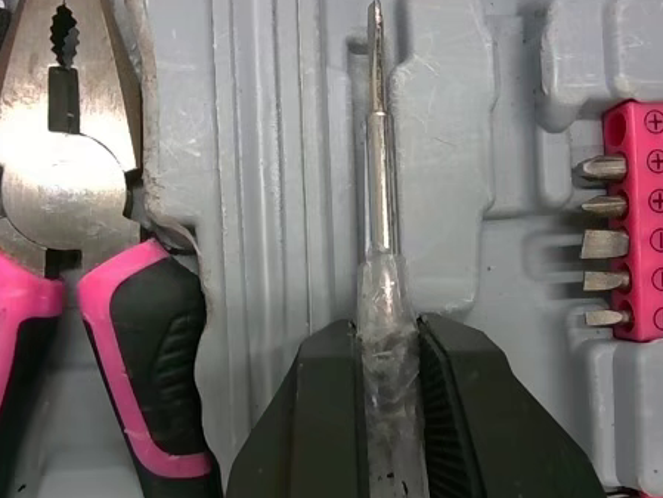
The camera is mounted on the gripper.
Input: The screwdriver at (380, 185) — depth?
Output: about 109 millimeters
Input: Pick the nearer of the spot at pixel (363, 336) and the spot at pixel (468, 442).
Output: the spot at pixel (468, 442)
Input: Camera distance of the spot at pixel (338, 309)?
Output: about 109 millimeters
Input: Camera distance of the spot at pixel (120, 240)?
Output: about 110 millimeters
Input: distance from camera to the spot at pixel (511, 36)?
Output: about 124 millimeters
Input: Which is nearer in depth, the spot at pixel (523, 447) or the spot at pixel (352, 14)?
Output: the spot at pixel (523, 447)
